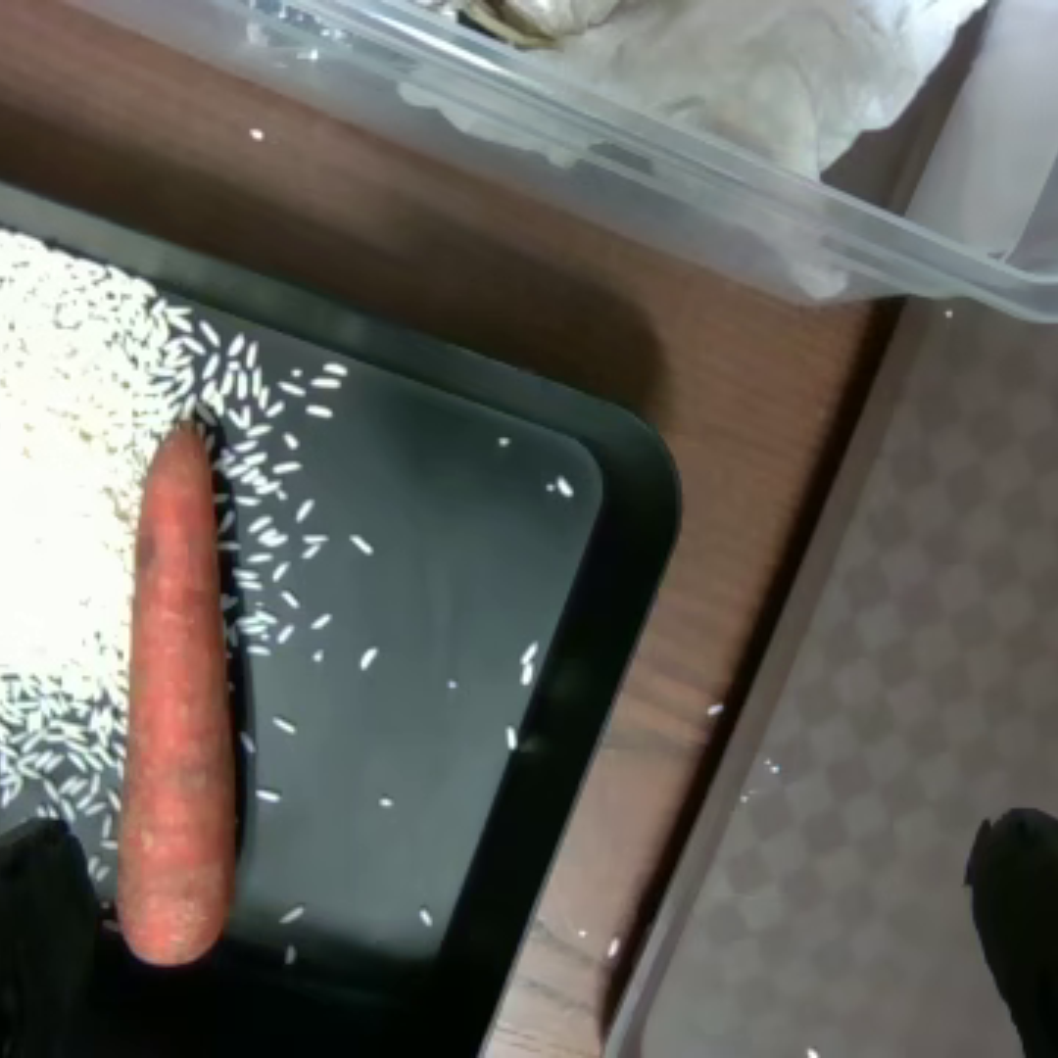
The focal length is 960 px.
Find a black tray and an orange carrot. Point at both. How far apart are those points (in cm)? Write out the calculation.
Black tray: at (512, 568), depth ≈ 25.5 cm
Orange carrot: at (180, 759), depth ≈ 22.8 cm
Offset across the image ≈ 9.1 cm
Depth offset = 25.5 - 22.8 = 2.7 cm
Straight-line distance = sqrt(offset across the image^2 + depth offset^2) = sqrt(9.1^2 + 2.7^2) = 9.5 cm
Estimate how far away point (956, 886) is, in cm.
28.1
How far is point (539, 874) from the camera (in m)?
0.238
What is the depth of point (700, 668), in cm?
26.7
